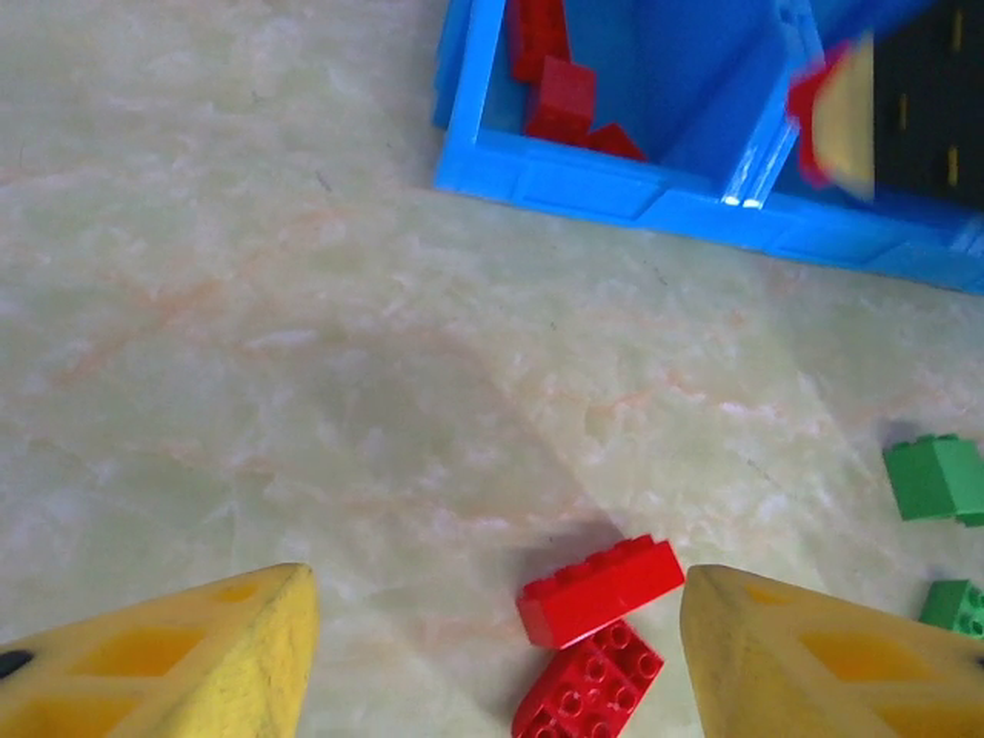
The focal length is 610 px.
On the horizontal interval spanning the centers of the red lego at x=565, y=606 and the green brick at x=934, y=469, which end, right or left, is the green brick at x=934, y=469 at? right
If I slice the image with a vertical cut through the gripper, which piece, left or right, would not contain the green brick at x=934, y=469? left
